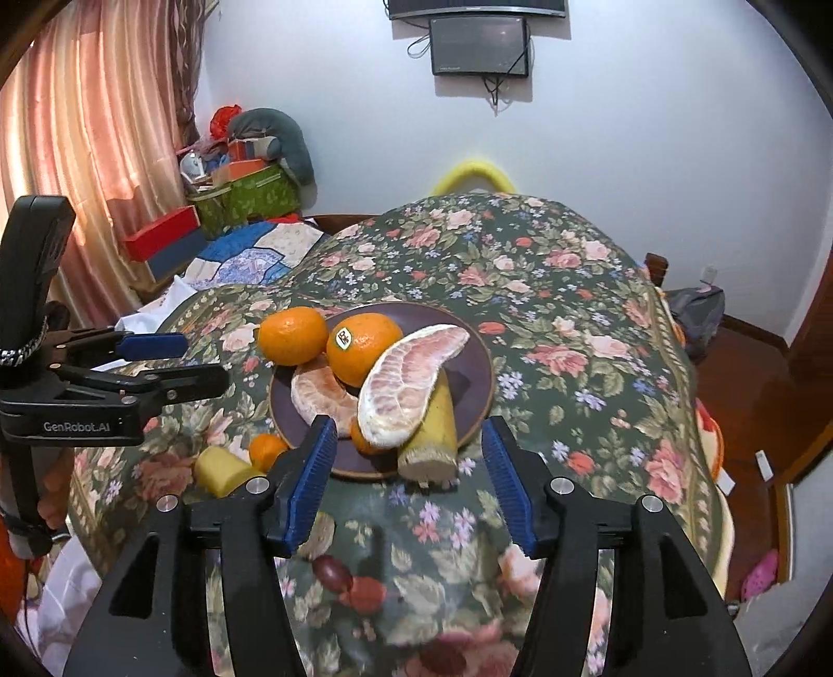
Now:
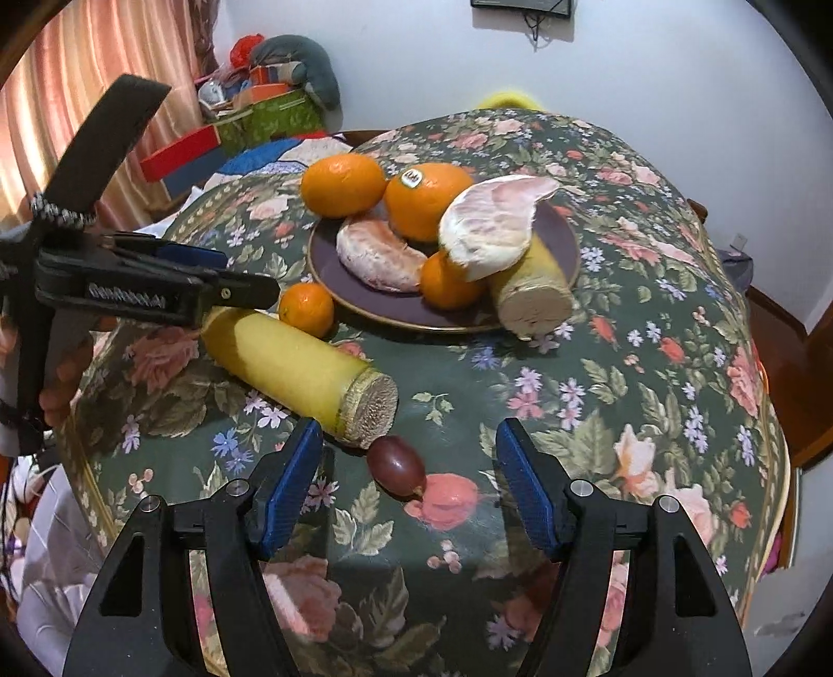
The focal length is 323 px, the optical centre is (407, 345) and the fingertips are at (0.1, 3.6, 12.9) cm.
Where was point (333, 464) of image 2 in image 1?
[292, 569]
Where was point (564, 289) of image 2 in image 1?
[446, 457]
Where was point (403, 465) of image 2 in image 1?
[334, 574]
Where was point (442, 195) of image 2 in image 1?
[368, 355]
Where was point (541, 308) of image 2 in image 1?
[429, 471]
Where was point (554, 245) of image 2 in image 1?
[473, 380]
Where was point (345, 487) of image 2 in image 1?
[301, 583]
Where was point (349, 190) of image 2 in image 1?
[295, 349]
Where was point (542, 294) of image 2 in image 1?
[427, 464]
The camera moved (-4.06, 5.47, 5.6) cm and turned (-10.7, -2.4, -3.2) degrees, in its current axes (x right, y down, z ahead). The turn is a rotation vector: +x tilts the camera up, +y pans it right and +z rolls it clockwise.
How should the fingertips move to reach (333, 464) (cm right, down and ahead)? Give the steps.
In image 1: (292, 569)
Lens distortion: too large to triangulate
Estimated depth ~ 12.7 cm
Right of the camera ~ -3.1 cm
Down from the camera ~ 5.0 cm
From the fingertips = (right, down, depth) - fingertips = (-3.1, 5.0, 12.7) - (0.1, 3.6, 12.9) = (-3.2, 1.4, -0.2) cm
Would closing now pinch that exact spot? maybe
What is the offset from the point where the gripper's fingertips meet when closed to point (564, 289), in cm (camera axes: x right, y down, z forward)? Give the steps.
In image 1: (446, 457)
Lens distortion: too large to triangulate
Estimated depth ~ 12.4 cm
Right of the camera ~ 6.6 cm
Down from the camera ~ -2.4 cm
From the fingertips = (right, down, depth) - fingertips = (6.6, -2.4, 12.4) - (0.1, 3.6, 12.9) = (6.5, -6.0, -0.5) cm
Would closing now pinch that exact spot? no
